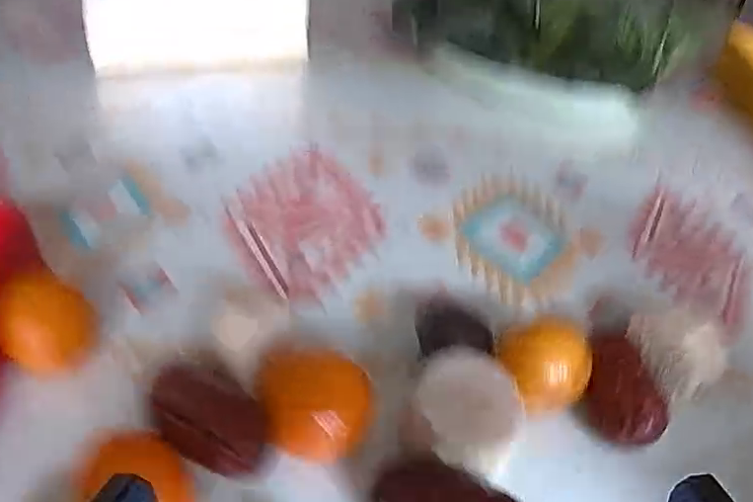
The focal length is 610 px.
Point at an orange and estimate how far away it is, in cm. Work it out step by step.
Pixel: (314, 395)
Opposite edges: (314, 349), (314, 461)
Size in the image = 461 - 349 = 112 px
Real size ≈ 3.3 cm
Depth = focal length * real size / size in the image = 610 * 3.3 / 112 = 18.0 cm
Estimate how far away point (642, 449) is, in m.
0.200
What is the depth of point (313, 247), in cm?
24.8
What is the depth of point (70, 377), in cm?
19.0
